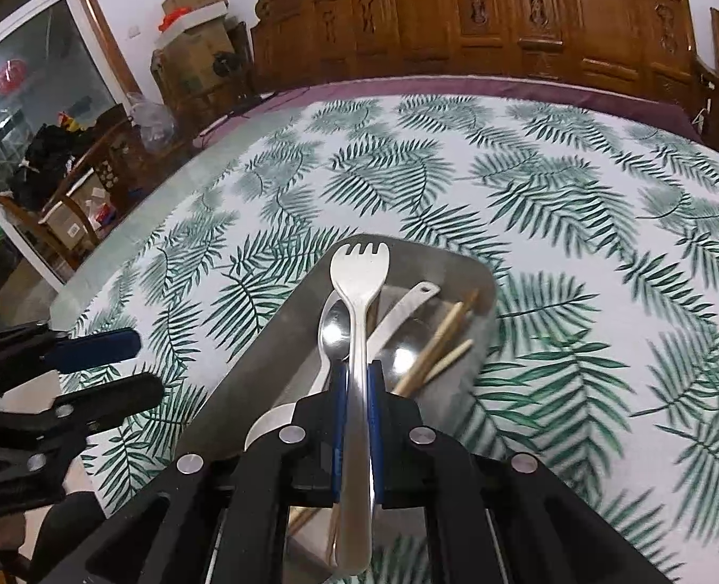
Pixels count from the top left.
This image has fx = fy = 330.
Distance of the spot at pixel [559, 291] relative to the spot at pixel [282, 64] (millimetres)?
1830
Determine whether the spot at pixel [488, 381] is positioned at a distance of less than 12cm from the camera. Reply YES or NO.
NO
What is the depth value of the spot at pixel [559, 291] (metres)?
0.218
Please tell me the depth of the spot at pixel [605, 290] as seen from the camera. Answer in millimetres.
204
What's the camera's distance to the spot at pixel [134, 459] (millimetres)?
217
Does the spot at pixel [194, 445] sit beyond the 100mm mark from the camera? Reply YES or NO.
YES
